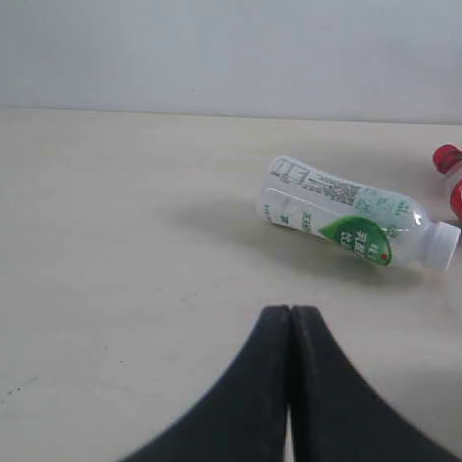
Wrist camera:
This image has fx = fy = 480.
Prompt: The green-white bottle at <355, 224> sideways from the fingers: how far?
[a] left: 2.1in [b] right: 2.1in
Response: b

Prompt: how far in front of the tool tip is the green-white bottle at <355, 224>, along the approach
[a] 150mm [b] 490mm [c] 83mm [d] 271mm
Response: d

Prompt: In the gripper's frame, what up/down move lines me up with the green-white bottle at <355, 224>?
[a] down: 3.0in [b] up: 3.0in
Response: a

